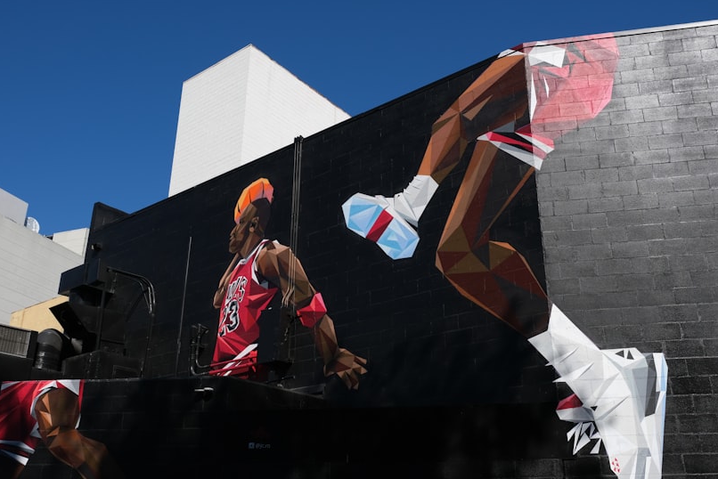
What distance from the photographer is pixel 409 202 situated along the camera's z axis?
15.4 m

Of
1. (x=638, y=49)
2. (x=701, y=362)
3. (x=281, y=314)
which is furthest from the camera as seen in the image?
(x=281, y=314)

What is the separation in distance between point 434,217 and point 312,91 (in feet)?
58.9

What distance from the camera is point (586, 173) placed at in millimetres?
13176

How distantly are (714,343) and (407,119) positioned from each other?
779cm

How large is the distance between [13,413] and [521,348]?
9.70 m

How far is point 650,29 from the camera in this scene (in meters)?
13.9

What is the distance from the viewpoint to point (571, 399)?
1166cm

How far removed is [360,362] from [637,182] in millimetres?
6364

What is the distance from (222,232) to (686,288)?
11443 mm

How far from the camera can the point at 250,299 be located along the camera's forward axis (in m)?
17.3

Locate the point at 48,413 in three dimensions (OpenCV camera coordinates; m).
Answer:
(-5.91, 3.32, 13.92)

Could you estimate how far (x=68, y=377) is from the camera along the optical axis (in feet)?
61.4

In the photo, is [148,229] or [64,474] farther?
[148,229]

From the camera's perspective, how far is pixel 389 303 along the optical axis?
14.8 m

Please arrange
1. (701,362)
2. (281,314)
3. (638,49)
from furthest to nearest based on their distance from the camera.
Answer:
(281,314) → (638,49) → (701,362)

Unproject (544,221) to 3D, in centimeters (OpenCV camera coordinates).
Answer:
(334, -33, 1307)

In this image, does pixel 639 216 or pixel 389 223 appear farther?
pixel 389 223

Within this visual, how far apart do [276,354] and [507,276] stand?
567cm

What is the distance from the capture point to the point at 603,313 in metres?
12.0

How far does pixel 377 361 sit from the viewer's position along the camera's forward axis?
14575 millimetres

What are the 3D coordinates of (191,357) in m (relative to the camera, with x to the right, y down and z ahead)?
(-4.12, 2.90, 17.92)

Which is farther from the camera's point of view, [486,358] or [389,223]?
[389,223]
